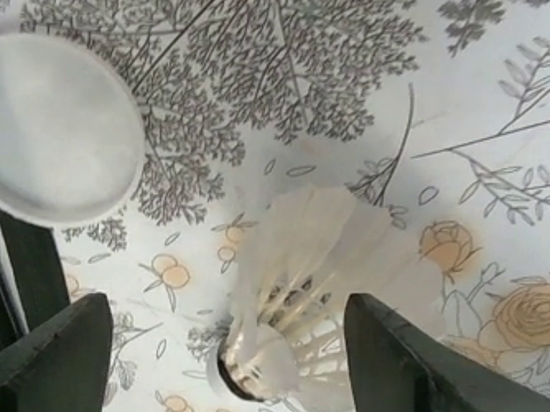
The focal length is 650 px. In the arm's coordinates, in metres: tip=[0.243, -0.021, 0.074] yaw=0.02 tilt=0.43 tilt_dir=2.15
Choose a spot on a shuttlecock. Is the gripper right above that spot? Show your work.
Shuttlecock: at (325, 246)
Spot straight below the gripper: (274, 190)
Error right in the image ≈ 0.019 m
Error up in the image ≈ -0.010 m
Image right, in the arm's axes = (cos(yaw), sin(yaw)) = (cos(0.02), sin(0.02)) = (1.000, 0.020)
Image up, in the arm's axes = (-sin(yaw), cos(yaw)) = (-0.020, 1.000)
Move = error right × image right + error up × image up = 0.019 × (1.000, 0.020) + (-0.010) × (-0.020, 1.000) = (0.019, -0.010) m
Goal = tip + move = (0.243, -0.021) + (0.019, -0.010) = (0.262, -0.031) m
Length of the move = √(0.019² + (-0.010)²) = 0.021 m
Lined up (within 0.02 m)? 0.021 ≥ 0.02, so no
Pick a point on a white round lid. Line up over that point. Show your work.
White round lid: at (43, 126)
Spot straight below the gripper: (274, 190)
Error right in the image ≈ -0.075 m
Error up in the image ≈ 0.016 m
Image right, in the arm's axes = (cos(yaw), sin(yaw)) = (cos(0.02), sin(0.02)) = (1.000, 0.020)
Image up, in the arm's axes = (-sin(yaw), cos(yaw)) = (-0.020, 1.000)
Move = error right × image right + error up × image up = -0.075 × (1.000, 0.020) + 0.016 × (-0.020, 1.000) = (-0.075, 0.015) m
Goal = tip + move = (0.243, -0.021) + (-0.075, 0.015) = (0.168, -0.006) m
Length of the move = √((-0.075)² + 0.015²) = 0.076 m
Lined up before moving (within 0.02 m)? 0.076 ≥ 0.02, so no
